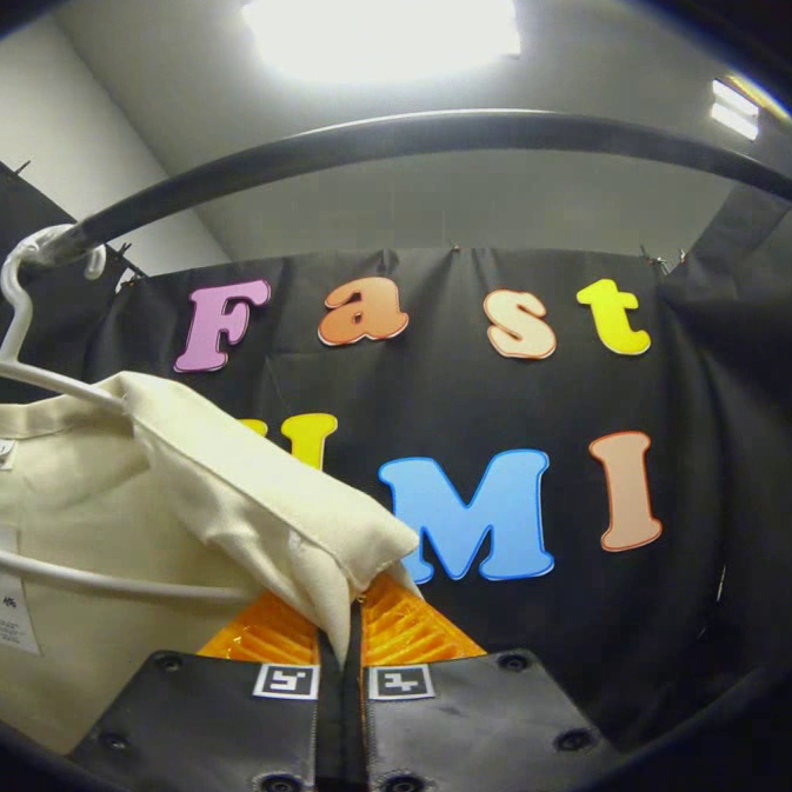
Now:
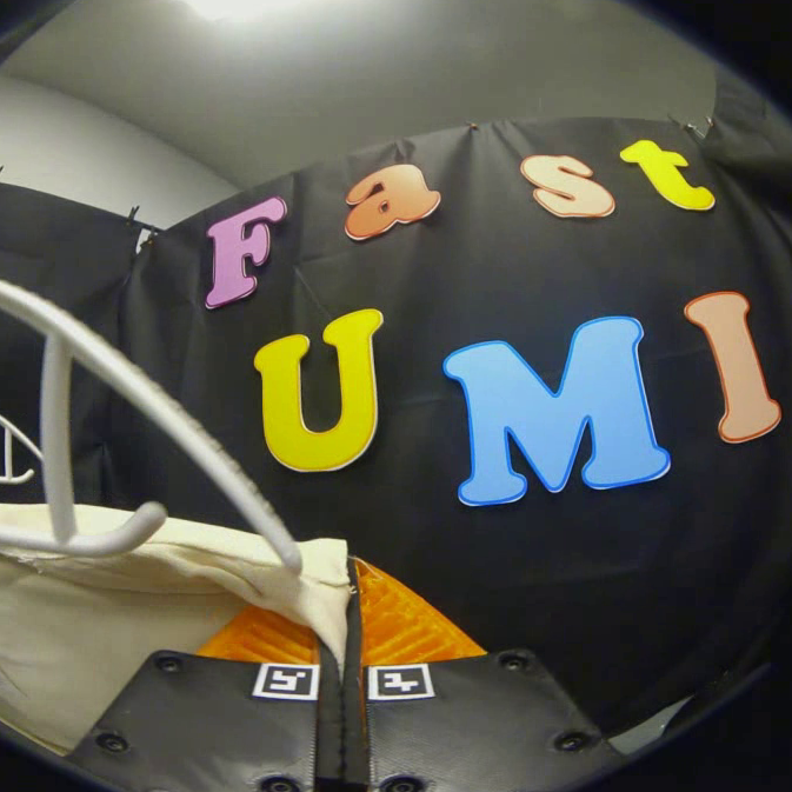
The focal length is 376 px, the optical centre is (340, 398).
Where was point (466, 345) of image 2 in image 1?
[401, 457]
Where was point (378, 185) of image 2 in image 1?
[357, 294]
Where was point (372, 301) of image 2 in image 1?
[330, 406]
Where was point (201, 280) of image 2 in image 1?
[174, 342]
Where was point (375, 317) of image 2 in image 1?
[331, 422]
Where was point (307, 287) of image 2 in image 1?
[274, 378]
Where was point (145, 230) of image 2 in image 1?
[129, 269]
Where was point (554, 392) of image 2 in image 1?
[466, 504]
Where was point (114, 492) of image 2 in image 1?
hidden
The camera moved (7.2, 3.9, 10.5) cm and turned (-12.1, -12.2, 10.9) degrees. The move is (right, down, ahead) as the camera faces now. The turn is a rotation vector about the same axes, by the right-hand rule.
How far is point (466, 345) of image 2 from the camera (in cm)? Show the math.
Match in image 1: (401, 457)
Lens distortion: too large to triangulate
Depth by eye: about 61.2 cm
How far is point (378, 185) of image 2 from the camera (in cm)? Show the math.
Match in image 1: (357, 294)
Lens distortion: too large to triangulate
Depth by eye: about 77.5 cm
